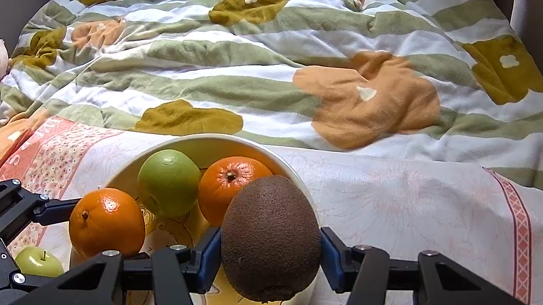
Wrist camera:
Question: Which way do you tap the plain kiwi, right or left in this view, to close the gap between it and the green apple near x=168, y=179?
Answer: left

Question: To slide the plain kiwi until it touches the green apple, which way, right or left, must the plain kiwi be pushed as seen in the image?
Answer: left

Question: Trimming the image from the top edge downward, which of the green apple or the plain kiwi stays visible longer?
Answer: the plain kiwi

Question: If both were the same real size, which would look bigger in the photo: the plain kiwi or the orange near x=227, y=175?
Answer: the plain kiwi

